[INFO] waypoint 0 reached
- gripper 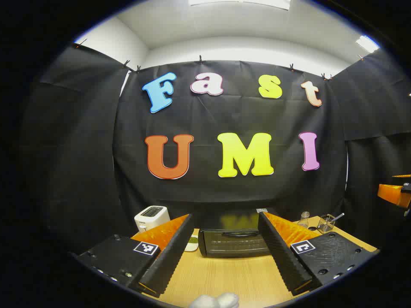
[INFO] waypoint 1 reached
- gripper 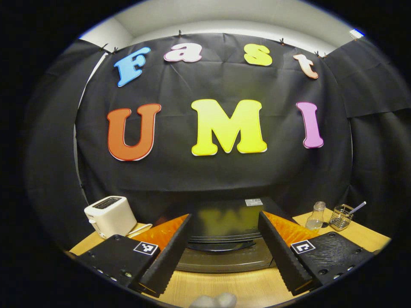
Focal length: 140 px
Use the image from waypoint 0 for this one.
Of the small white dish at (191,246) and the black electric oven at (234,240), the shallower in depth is the black electric oven.
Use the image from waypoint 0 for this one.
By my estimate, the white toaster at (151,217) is 57.1 cm from the camera.
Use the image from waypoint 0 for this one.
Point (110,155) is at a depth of 75.4 cm.
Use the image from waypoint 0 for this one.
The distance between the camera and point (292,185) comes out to 75.7 cm.
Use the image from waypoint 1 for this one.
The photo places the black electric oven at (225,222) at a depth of 27.1 cm.
